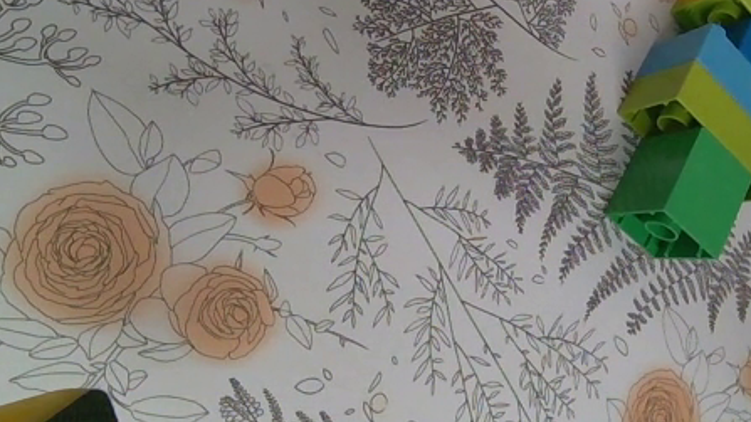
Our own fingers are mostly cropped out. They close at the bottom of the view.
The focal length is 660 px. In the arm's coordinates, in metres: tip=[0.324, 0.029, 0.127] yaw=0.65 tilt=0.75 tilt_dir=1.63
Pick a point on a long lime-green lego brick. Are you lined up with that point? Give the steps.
Long lime-green lego brick: pixel (687, 84)
Spot straight below the gripper: (258, 347)
Offset right in the picture ≈ 0.147 m
Offset up in the picture ≈ 0.088 m
Picture right, in the arm's axes = (cos(yaw), sin(yaw)) = (cos(0.65), sin(0.65)) = (0.796, 0.605)
Picture up, in the arm's axes = (-sin(yaw), cos(yaw)) = (-0.605, 0.796)
Move = offset right × picture right + offset up × picture up = 0.147 × (0.796, 0.605) + 0.088 × (-0.605, 0.796) = (0.064, 0.159) m
Goal = tip + move = (0.324, 0.029) + (0.064, 0.159) = (0.388, 0.188) m
Distance to move = √(0.064² + 0.159²) = 0.171 m
Lined up (within 0.02 m)? 0.171 ≥ 0.02, so no
